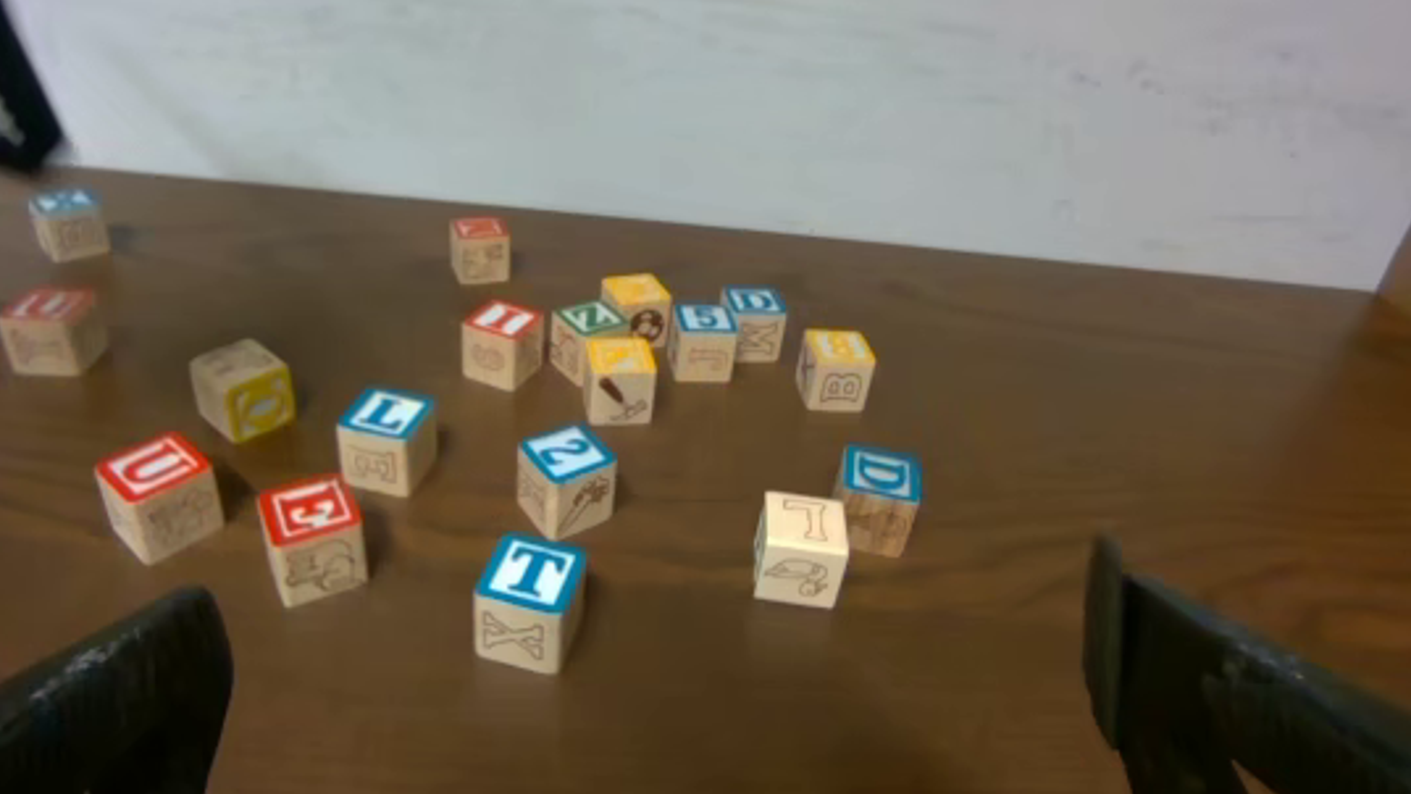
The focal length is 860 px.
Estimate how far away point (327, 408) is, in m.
0.395
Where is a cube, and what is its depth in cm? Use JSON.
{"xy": [529, 595], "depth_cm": 27.4}
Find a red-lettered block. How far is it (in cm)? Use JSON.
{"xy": [161, 498], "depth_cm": 29.8}
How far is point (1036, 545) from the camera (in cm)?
36.7
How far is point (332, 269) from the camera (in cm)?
51.2
